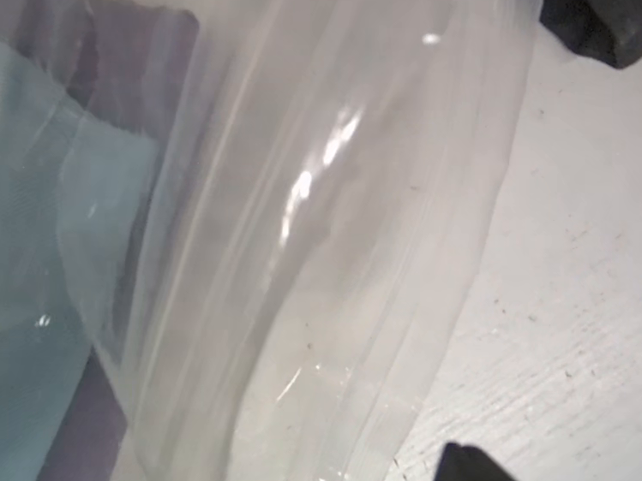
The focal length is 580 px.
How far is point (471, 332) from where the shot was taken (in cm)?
22.6

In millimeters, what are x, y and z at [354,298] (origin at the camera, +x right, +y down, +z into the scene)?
(10, 18, 224)

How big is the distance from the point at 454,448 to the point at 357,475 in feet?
0.436

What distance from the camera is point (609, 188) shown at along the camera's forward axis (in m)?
0.223

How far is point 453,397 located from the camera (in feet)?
0.747

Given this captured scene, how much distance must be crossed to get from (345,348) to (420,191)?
6.0cm

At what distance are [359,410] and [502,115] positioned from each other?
0.366 feet

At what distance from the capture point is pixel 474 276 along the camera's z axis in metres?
0.224

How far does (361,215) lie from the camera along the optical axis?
221mm

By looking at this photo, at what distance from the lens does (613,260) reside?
22.5 cm

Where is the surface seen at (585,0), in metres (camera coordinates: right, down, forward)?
(0.084, -0.075, 0.204)

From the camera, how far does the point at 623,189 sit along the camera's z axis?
0.223 m

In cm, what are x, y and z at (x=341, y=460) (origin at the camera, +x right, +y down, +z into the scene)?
(0.4, 7.3, 22.8)

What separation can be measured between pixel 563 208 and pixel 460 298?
0.045 metres

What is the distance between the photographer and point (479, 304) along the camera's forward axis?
0.739 feet

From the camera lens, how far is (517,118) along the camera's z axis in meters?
0.220
